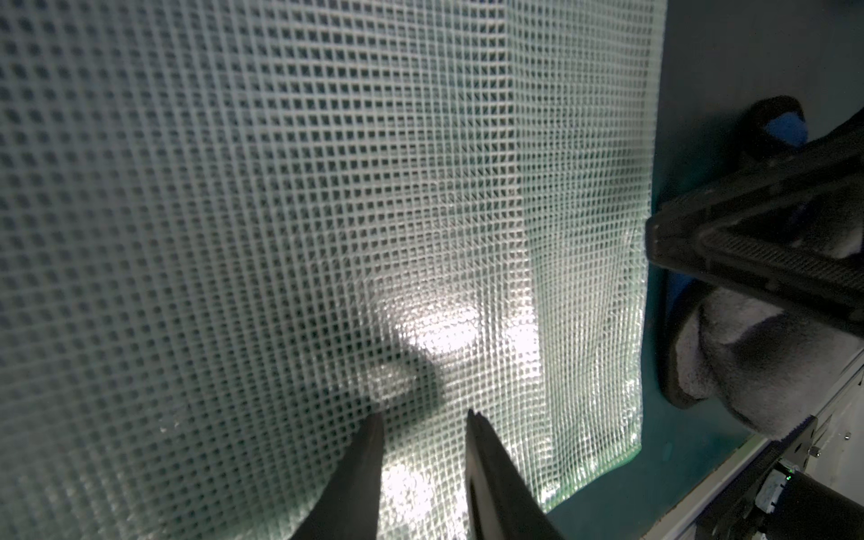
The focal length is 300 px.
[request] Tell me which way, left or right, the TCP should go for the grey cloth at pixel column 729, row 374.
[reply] Right, judging by the image.
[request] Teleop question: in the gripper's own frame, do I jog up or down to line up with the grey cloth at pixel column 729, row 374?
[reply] Shift down.
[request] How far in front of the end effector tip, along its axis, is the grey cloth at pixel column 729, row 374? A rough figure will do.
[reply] 5cm along the approach axis.
